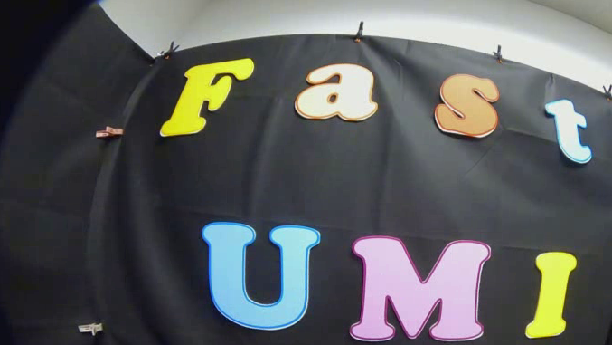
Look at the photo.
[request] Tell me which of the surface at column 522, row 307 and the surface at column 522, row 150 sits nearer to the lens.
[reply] The surface at column 522, row 307.
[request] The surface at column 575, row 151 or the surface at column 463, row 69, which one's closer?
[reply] The surface at column 575, row 151.
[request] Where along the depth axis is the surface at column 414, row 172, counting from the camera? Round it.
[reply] 31 in.
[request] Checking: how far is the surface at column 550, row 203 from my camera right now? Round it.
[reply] 27 in.
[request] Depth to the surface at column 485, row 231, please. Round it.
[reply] 27 in.
